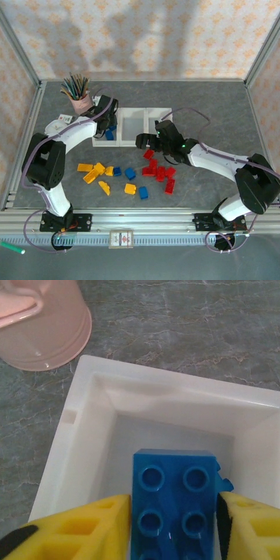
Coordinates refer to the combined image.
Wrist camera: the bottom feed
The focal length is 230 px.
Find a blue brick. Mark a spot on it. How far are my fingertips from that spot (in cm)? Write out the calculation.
Where the fingertips would meet: pixel (171, 505), depth ≈ 9.4 cm
Blue brick: pixel (171, 504), depth ≈ 8.1 cm
Ahead = object depth − fingertip depth = 8.1 − 9.4 = -1.3 cm
Right of the fingertips ≈ 0.0 cm
Down from the fingertips ≈ -0.5 cm
Distance = √(ahead² + right² + down²) = √((-1.3)² + 0.0² + (-0.5)²) = 1.4 cm
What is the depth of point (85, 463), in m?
0.13
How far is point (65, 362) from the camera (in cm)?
20.4
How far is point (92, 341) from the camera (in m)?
0.21
